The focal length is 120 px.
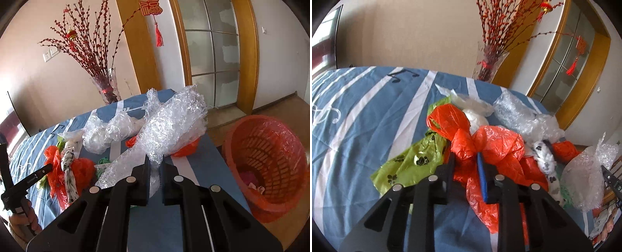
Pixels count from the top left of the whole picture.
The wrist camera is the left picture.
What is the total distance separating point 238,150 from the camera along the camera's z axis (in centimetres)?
31.6

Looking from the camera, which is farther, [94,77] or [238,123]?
[94,77]

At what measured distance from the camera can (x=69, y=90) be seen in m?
0.736

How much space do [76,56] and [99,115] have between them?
300mm

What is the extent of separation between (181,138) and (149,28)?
0.826 meters

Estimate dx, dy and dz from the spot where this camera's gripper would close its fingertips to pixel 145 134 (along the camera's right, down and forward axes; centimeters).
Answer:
(-1.2, -2.6, 0.4)

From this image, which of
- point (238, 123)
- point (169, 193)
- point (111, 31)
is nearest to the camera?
point (169, 193)

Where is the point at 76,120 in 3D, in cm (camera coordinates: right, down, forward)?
(-34.9, -2.4, 45.2)

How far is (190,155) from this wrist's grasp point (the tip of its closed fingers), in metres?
0.112

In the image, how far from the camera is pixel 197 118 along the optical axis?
0.108 m

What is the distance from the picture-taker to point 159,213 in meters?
0.142

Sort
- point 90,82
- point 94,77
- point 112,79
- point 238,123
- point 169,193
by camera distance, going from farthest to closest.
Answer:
point 90,82 > point 112,79 > point 94,77 > point 238,123 > point 169,193

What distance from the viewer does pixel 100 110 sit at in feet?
1.520

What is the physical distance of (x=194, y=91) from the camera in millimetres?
115

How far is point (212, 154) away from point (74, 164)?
269 mm

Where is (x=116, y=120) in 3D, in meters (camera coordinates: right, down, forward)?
(-0.087, -0.012, 0.259)

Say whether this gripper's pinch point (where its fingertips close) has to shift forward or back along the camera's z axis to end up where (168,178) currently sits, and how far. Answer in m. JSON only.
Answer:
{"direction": "back", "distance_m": 0.047}

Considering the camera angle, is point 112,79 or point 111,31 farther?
point 111,31

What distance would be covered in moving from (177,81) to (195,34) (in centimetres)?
61.2

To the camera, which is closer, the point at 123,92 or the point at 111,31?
the point at 111,31

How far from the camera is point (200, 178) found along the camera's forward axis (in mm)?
175

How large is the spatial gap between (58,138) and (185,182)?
39.9 centimetres

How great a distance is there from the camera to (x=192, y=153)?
19.9 centimetres

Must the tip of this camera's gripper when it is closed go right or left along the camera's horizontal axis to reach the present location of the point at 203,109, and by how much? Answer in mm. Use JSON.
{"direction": "right", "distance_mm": 46}

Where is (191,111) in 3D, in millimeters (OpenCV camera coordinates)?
(36, -14, 112)

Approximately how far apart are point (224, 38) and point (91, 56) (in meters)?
1.372

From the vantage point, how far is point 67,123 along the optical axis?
45.8 cm
